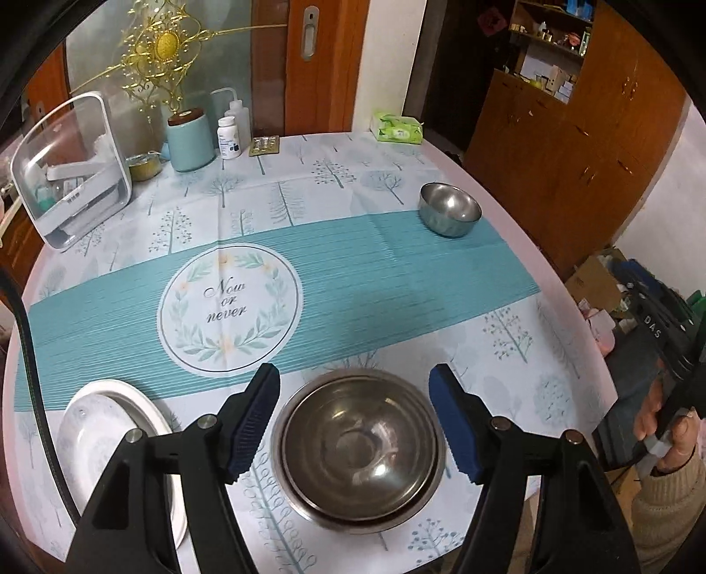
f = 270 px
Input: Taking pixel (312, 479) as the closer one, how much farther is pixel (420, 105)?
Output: 242.4 cm.
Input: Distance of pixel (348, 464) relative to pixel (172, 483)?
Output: 18.1 cm.
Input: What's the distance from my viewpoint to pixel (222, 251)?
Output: 37.0 cm.
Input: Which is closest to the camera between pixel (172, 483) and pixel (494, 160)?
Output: Pixel (172, 483).
